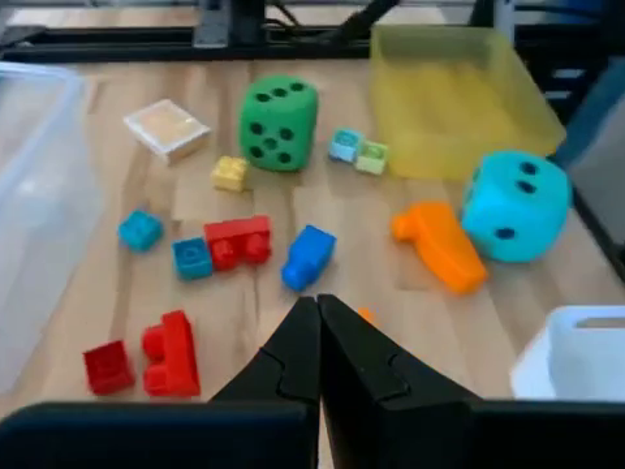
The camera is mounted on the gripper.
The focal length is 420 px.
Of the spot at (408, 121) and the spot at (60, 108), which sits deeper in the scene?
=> Of the spot at (408, 121) and the spot at (60, 108), the one with the larger depth is the spot at (408, 121).
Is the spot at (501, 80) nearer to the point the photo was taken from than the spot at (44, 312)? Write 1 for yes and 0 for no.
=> 0
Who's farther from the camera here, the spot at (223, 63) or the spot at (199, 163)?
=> Of the two, the spot at (223, 63) and the spot at (199, 163), the farther is the spot at (223, 63).
